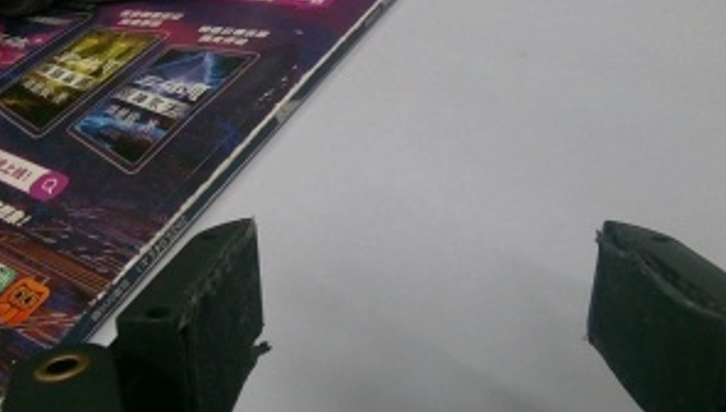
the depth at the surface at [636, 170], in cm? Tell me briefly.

In this image, the depth of the surface at [636, 170] is roughly 15.8 centimeters.

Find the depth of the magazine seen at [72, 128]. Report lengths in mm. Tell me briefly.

Looking through the camera, the magazine seen at [72, 128] is about 192 millimeters away.

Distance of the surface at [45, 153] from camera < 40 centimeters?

yes

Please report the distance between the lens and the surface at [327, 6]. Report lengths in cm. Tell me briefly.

The surface at [327, 6] has a depth from the camera of 22.8 centimeters.

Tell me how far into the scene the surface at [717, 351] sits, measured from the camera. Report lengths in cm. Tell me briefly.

From the lens, the surface at [717, 351] is about 6.4 centimeters away.

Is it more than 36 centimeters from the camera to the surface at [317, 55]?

no

